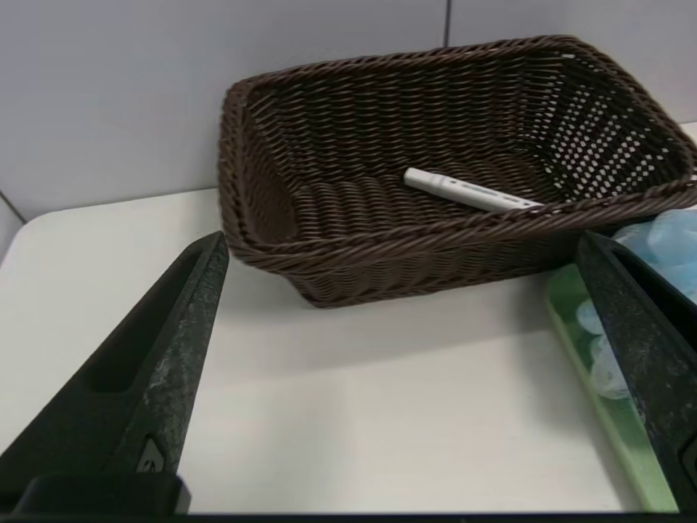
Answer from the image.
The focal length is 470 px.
> Estimate how far from the lens the point at x=298, y=431 is. Answer in a sentence.
I'd say 0.291 metres.
> What's the distance from my viewpoint to the point at x=290, y=207? Answer in a sentence.
I'd estimate 0.396 metres.
> Is the point at x=492, y=107 nearer the camera than the point at x=247, y=225 is? (Y/N)
N.
> How far is the point at x=288, y=41 from me, looking through this camera? Answer in a sentence.
The point at x=288, y=41 sits about 0.358 metres away.
> What depth would a depth sensor at the camera report for the point at x=691, y=127? Answer in a sentence.
It's about 0.452 metres away.
> Estimate depth: the point at x=144, y=232. Tell me briefly.
About 0.418 metres from the camera.
